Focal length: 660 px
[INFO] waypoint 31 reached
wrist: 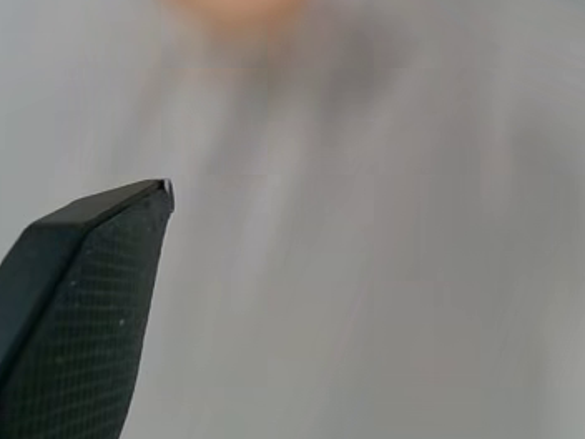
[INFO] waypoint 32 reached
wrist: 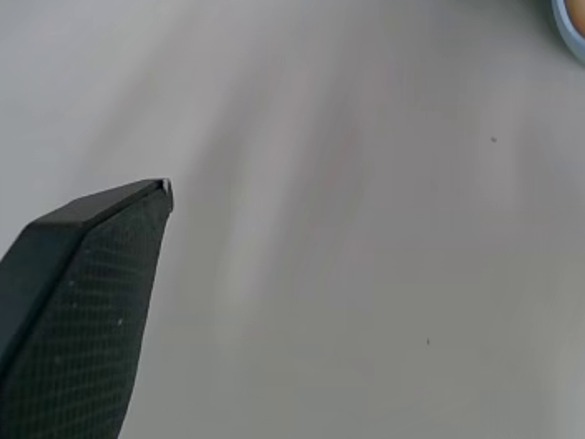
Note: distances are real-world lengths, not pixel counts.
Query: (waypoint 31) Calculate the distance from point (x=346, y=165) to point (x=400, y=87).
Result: Approximately 0.028 meters
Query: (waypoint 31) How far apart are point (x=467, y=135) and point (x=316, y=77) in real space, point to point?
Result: Approximately 0.047 meters
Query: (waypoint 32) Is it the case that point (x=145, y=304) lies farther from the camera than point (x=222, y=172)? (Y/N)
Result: N
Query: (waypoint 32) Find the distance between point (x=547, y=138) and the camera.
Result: Approximately 0.166 meters
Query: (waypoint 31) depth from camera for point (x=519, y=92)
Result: Approximately 0.173 meters
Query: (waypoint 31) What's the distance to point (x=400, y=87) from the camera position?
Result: Approximately 0.180 meters
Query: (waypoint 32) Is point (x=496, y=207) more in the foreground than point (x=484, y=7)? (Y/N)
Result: Y
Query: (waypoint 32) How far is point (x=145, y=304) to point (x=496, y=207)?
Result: Approximately 0.092 meters
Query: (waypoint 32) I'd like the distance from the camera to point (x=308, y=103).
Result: Approximately 0.172 meters
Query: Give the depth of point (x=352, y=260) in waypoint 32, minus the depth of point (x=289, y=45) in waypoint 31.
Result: -0.039 meters
